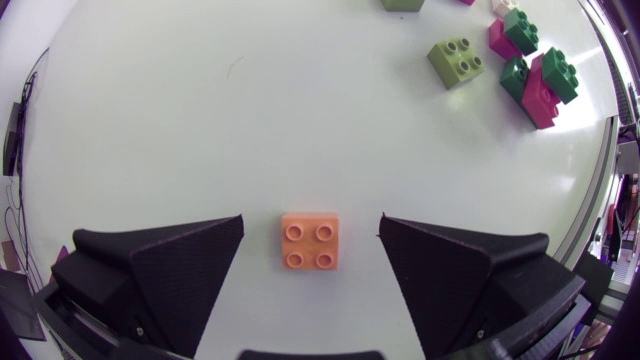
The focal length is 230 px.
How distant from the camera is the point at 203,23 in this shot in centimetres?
15.6

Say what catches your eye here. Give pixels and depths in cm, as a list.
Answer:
- square orange brick (310, 241): 11.8 cm

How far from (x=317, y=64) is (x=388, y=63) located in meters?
0.050

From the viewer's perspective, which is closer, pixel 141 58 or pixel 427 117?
pixel 427 117

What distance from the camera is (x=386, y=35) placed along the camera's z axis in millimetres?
143

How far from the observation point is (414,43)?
141mm

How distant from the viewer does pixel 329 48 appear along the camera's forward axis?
0.145 m

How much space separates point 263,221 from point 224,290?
6.4 centimetres

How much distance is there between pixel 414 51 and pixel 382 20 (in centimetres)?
3.5

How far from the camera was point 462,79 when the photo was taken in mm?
118

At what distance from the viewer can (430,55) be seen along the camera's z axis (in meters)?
0.135

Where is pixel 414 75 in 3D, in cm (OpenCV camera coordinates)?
(7.4, -6.1, 13.9)

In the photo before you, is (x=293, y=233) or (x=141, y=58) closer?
(x=293, y=233)

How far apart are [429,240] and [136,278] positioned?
88mm

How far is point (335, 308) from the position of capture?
13.2 centimetres

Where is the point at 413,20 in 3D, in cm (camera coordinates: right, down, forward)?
(8.4, -11.4, 14.3)

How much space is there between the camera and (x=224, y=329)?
0.135 meters

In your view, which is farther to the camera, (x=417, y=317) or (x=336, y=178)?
(x=336, y=178)
